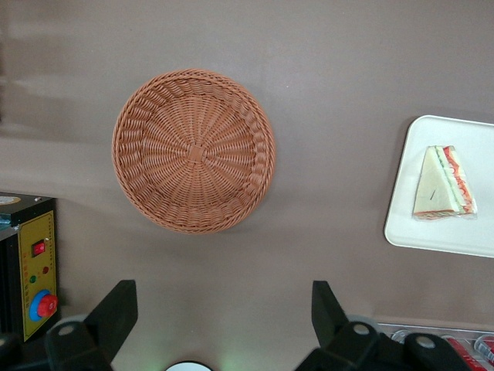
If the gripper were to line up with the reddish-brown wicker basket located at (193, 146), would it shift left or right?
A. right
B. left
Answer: B. left
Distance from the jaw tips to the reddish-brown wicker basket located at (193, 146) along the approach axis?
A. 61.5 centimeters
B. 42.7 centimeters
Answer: B. 42.7 centimeters
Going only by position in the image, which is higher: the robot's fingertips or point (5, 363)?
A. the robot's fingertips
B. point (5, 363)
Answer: A. the robot's fingertips
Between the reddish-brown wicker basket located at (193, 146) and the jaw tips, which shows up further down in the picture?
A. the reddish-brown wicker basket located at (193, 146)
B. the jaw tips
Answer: B. the jaw tips
